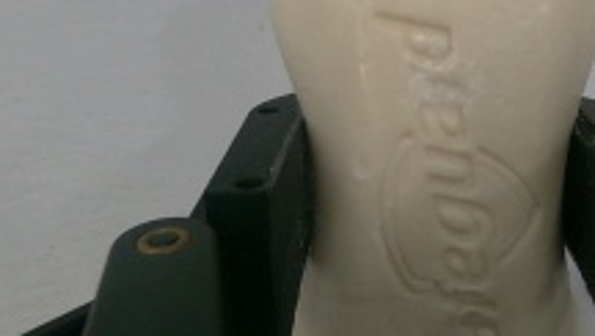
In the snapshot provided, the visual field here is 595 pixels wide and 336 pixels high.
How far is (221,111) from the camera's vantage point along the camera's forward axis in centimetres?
12.4

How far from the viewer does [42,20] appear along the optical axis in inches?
5.00

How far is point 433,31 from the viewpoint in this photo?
0.260 ft

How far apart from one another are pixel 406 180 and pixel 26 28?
0.281 feet

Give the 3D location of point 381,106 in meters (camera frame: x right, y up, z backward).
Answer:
(0.012, 0.009, -0.083)

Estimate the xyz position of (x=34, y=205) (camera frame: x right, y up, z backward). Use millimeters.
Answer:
(-50, -7, -126)

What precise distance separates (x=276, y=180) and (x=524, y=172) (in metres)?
0.04

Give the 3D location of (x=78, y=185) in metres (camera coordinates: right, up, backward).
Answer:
(-0.042, -0.003, -0.125)

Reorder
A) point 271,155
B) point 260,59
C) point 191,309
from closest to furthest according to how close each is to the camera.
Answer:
point 191,309 < point 271,155 < point 260,59

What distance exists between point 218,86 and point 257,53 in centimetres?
1.0

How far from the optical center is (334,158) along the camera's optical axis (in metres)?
0.09

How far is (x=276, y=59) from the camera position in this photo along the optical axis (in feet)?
0.41

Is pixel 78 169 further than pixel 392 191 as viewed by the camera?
Yes

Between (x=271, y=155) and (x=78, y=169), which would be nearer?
(x=271, y=155)

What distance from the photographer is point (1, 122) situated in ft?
0.42

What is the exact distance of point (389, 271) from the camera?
0.09 metres

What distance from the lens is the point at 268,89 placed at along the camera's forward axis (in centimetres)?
12.4

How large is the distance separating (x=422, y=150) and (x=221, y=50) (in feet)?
0.19

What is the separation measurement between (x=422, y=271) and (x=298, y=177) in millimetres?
23

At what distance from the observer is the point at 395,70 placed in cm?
8.1

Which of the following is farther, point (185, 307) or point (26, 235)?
point (26, 235)

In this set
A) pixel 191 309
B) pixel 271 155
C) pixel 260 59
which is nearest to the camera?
pixel 191 309

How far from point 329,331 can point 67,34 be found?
7.9 centimetres
